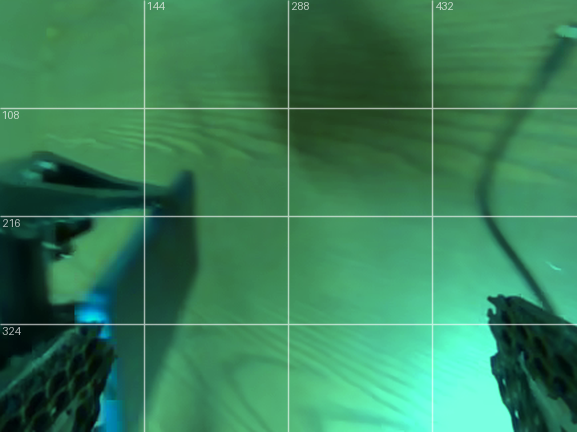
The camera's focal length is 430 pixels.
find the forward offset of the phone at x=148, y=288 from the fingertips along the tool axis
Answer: ~0.085 metres
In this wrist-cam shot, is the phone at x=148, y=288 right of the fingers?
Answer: nope
